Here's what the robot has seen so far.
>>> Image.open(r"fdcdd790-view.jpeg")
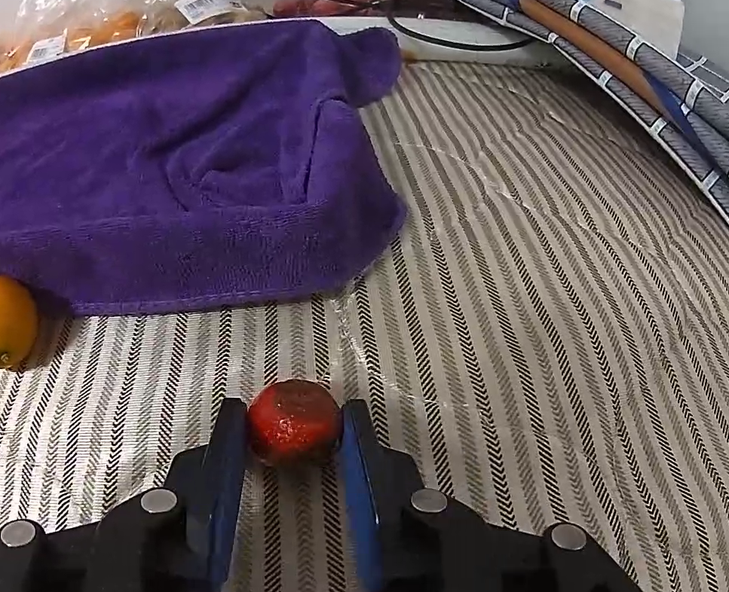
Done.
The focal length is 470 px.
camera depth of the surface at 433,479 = 12.0 centimeters
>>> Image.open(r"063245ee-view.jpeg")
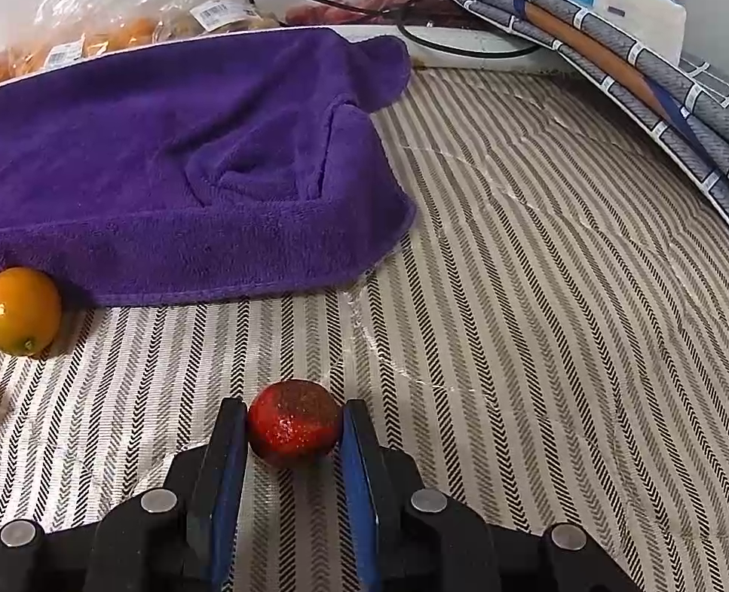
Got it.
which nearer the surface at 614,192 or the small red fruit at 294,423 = The small red fruit at 294,423
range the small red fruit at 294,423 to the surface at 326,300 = 6.7 centimeters
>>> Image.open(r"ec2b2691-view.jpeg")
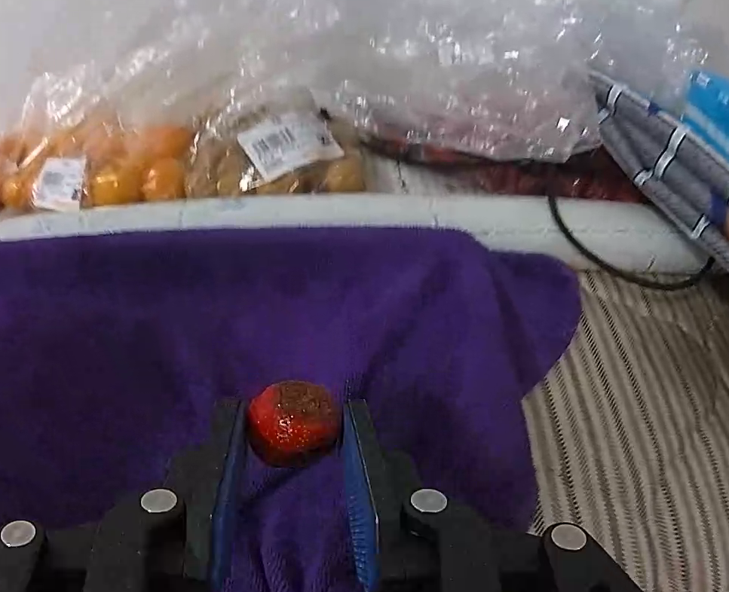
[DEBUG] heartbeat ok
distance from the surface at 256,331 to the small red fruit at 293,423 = 9.3 centimeters
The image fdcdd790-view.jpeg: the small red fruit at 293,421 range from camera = 10.7 centimeters
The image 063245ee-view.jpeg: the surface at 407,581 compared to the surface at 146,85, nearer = The surface at 407,581
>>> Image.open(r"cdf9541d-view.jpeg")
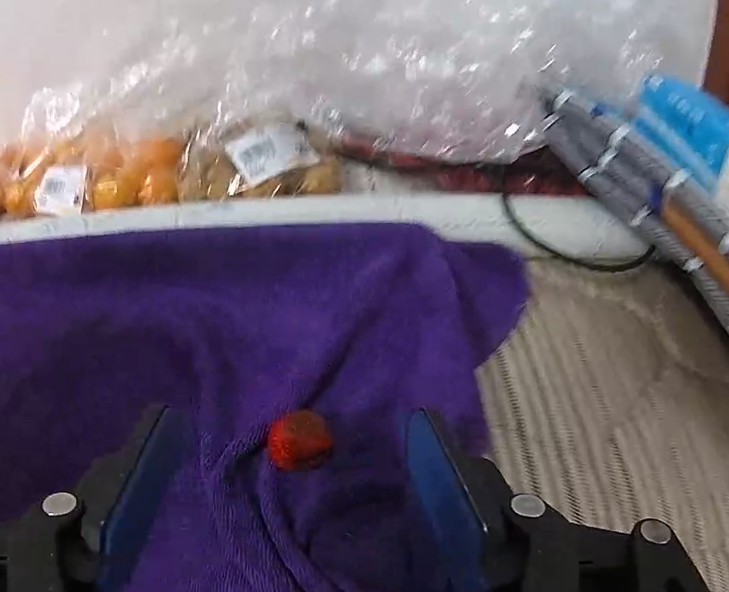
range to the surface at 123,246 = 22.7 centimeters
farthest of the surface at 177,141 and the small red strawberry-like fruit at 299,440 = The surface at 177,141
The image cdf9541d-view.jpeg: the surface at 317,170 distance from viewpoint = 28.4 centimeters
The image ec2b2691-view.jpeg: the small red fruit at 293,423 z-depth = 10.6 centimeters
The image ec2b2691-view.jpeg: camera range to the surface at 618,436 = 16.9 centimeters
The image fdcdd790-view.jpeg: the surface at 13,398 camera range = 12.5 centimeters
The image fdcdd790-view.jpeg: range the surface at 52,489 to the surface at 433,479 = 11.2 centimeters
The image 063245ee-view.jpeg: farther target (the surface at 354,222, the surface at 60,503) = The surface at 354,222
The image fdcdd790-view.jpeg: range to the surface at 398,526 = 7.3 centimeters
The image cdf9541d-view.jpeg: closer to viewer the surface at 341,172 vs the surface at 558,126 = The surface at 558,126
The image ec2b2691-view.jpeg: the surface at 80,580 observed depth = 5.5 centimeters
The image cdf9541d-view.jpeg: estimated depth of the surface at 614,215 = 25.6 centimeters
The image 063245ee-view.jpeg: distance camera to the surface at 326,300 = 16.6 centimeters
